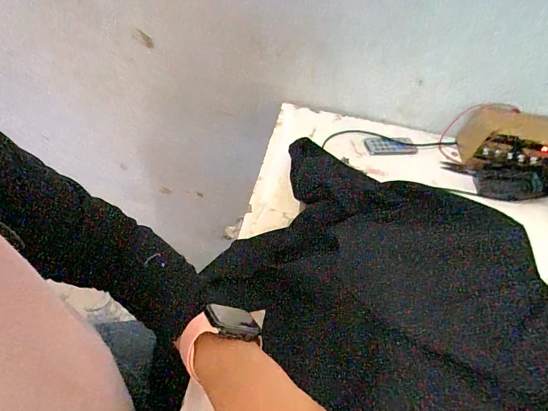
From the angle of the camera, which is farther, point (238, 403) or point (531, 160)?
point (531, 160)

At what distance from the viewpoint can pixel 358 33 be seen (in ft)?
1.332

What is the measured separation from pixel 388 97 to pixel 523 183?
24.3 centimetres

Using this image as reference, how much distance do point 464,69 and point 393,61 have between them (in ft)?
0.403

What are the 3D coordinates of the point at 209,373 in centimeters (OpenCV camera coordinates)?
(-4.6, 11.8, 23.9)

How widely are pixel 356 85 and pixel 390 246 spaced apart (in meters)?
0.314

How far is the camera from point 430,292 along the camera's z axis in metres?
0.367

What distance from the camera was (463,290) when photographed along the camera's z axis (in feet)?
1.183

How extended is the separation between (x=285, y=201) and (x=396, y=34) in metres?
0.249

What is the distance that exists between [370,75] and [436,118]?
19.0 cm

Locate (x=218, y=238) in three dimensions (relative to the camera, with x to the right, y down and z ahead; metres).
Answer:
(-0.080, 0.046, 0.484)

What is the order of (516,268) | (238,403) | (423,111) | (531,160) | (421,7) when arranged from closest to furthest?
1. (238,403)
2. (516,268)
3. (421,7)
4. (531,160)
5. (423,111)

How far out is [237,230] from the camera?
18.30 inches

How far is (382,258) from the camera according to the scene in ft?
1.235

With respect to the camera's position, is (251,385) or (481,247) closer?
(251,385)

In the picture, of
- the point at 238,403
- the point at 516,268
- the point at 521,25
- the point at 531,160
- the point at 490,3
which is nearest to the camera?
the point at 238,403

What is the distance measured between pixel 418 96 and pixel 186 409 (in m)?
0.574

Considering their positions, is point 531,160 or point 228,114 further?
point 228,114

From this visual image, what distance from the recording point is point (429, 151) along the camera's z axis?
0.581 meters

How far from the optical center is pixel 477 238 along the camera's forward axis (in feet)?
1.179

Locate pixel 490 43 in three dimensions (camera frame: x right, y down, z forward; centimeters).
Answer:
(29.8, -22.4, 50.7)

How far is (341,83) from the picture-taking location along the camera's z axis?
57.6cm

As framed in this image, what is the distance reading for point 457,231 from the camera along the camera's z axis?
1.194 ft
